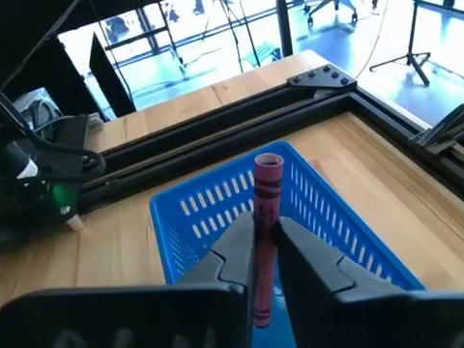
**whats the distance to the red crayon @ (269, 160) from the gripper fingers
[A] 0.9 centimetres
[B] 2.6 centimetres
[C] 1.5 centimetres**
[B] 2.6 centimetres

